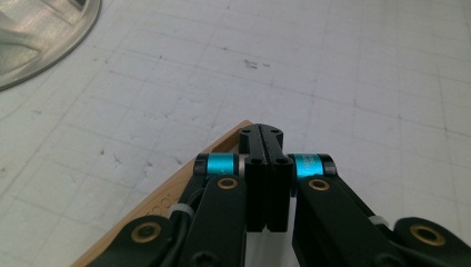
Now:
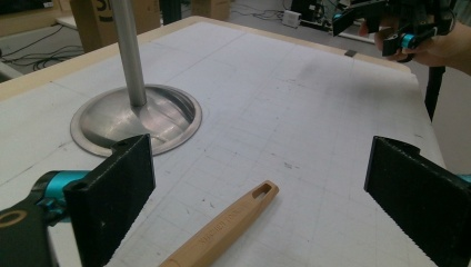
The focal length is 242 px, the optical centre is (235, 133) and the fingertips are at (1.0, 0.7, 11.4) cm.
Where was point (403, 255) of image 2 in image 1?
[447, 189]
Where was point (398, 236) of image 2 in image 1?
[436, 157]
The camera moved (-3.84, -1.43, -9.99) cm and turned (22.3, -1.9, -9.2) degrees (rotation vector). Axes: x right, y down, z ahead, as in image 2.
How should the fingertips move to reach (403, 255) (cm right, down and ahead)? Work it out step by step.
Match in image 1: (447, 189)
Lens distortion: small
Without the rotation = (447, 189) rotated by (-22.3, 1.9, 9.2) degrees = (491, 356)
Shift in y = 356 - 255 = 101 px
Pixels from centre = 356 - 133 = 223 px
Depth = (focal length · move down - pixels from centre · move ahead) / shift = (242 · (-1.43) - 223 · (-9.99)) / 101 = (-346.06 - (-2227.77)) / 101 = 1881.71 / 101 = 18.6 cm
Right of the camera ≈ 13.1 cm
Down from the camera ≈ 9.5 cm
Offset = (right, down, depth) - fingertips = (13.1, 9.5, 18.6) - (1.0, 0.7, 11.4) = (12.1, 8.8, 7.2) cm
Between the fingers? no
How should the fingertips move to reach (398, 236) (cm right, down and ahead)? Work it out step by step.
Match in image 1: (436, 157)
Lens distortion: small
Without the rotation = (436, 157) rotated by (-22.3, 1.9, 9.2) degrees = (468, 305)
Shift in x = 468 - 398 = 70 px
Pixels from centre = 468 - 235 = 233 px
Depth = (focal length · move right - pixels from centre · move ahead) / shift = (242 · (-3.84) - 233 · (-9.99)) / 70 = (-929.28 - (-2327.67)) / 70 = 1398.39 / 70 = 20.0 cm
Right of the camera ≈ 13.6 cm
Down from the camera ≈ 8.6 cm
Offset = (right, down, depth) - fingertips = (13.6, 8.6, 20.0) - (1.0, 0.7, 11.4) = (12.6, 7.9, 8.6) cm
Between the fingers? no
